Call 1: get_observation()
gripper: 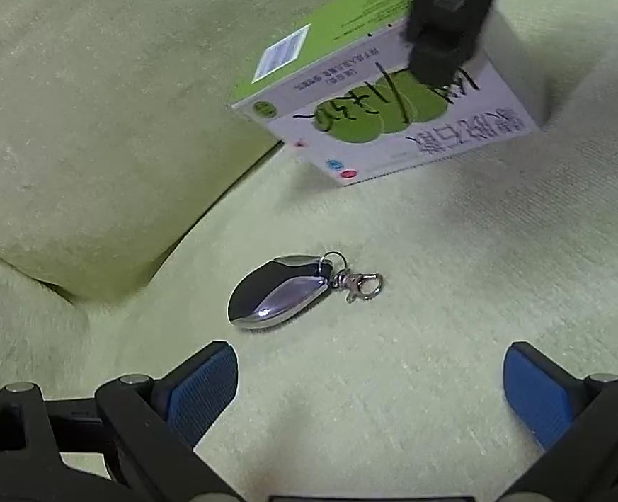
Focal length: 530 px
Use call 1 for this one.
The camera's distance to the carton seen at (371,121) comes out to 24cm.
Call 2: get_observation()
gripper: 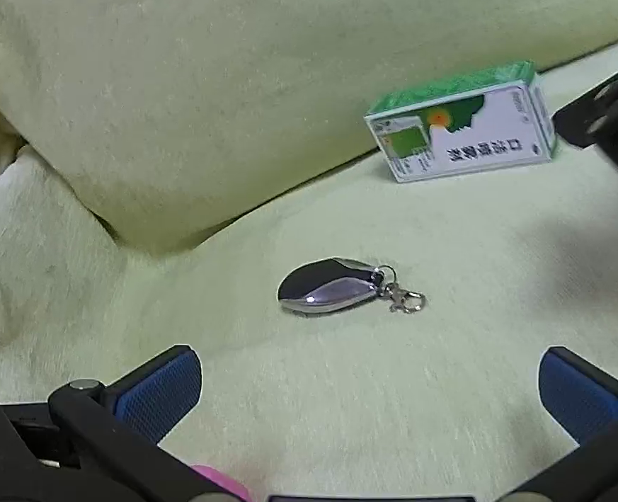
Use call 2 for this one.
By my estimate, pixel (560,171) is 28cm from the camera.
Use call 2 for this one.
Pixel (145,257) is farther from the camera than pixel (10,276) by 15cm.
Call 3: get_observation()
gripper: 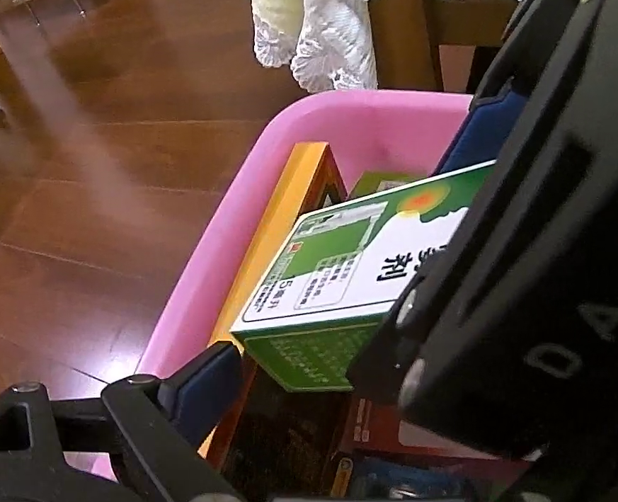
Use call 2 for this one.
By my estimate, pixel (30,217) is 42cm from the camera.
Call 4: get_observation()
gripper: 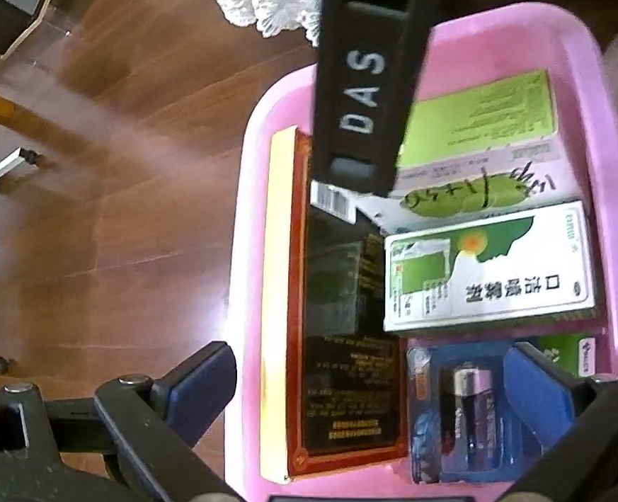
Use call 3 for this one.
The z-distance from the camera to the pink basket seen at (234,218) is 20cm.
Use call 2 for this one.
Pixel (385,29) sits 37cm from the camera.
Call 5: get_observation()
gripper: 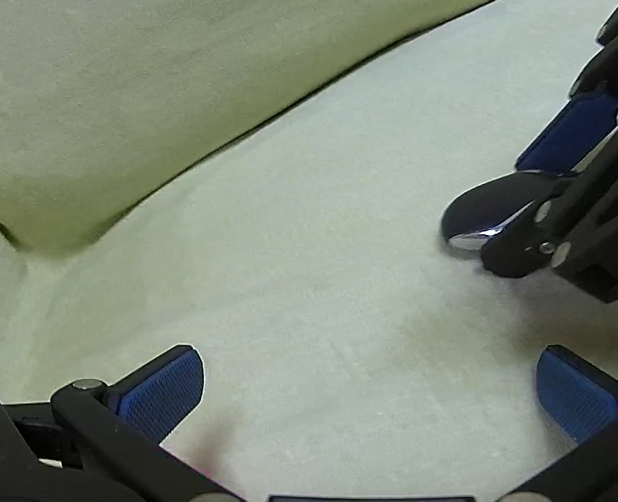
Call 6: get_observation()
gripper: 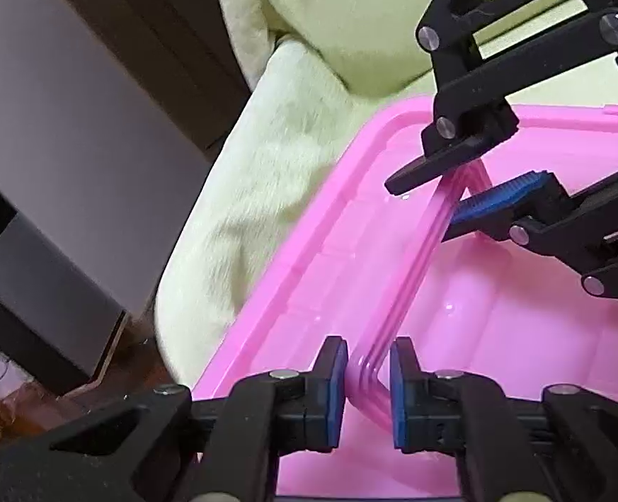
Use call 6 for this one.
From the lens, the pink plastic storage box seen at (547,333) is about 16cm away.
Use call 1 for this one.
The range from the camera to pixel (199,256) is 38cm.
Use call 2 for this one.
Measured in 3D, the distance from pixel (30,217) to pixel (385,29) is 33cm.
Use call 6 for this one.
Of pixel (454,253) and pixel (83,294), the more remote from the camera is pixel (83,294).
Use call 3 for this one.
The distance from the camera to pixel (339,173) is 22cm.
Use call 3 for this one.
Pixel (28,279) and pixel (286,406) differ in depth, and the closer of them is pixel (286,406).
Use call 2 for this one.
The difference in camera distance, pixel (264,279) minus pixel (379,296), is 8cm.
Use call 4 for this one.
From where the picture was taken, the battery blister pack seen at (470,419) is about 25cm away.
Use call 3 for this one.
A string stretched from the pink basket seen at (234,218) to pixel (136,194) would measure 61cm.
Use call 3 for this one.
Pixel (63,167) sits 87cm from the camera.
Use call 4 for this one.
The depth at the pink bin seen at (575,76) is 17cm.
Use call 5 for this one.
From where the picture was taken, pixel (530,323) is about 16cm away.
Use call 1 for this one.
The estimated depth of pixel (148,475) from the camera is 7cm.
